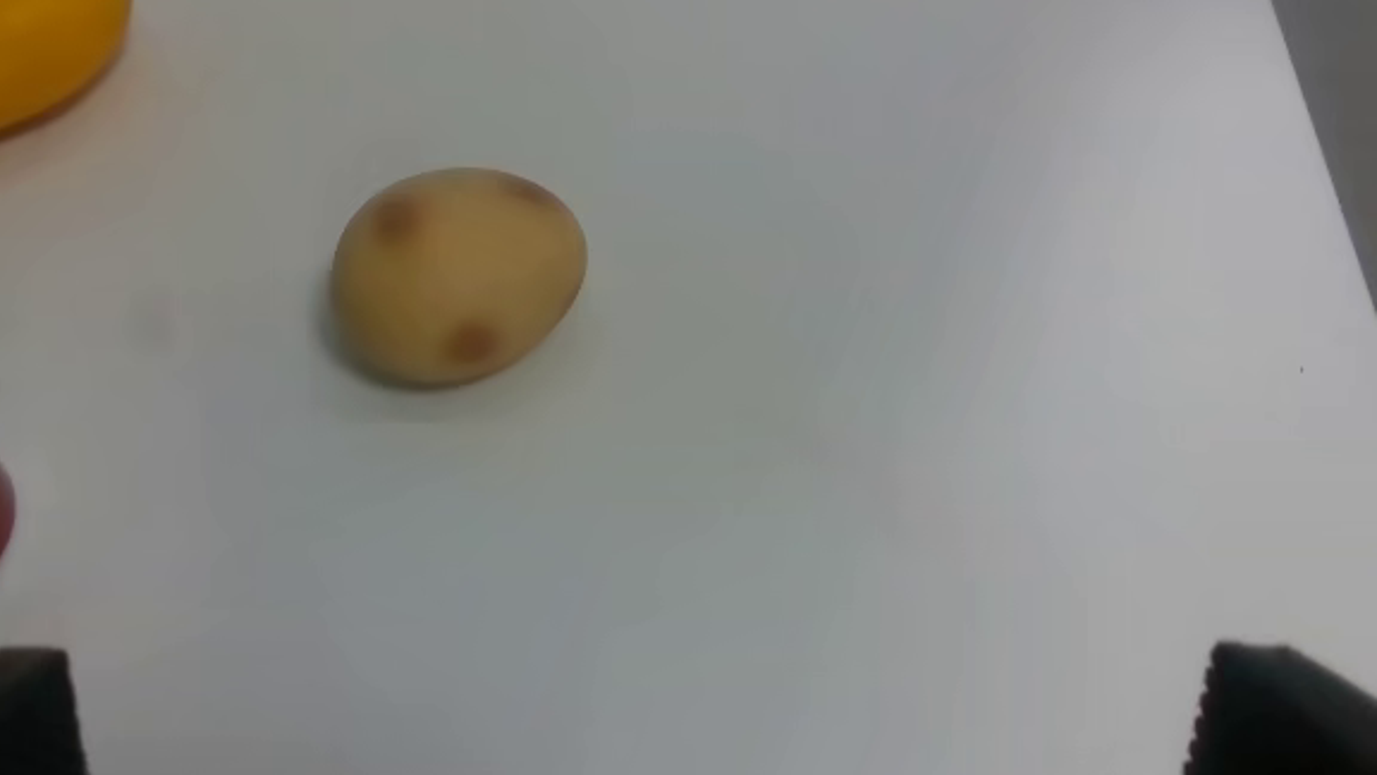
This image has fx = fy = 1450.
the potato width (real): 73 mm
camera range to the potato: 409 mm
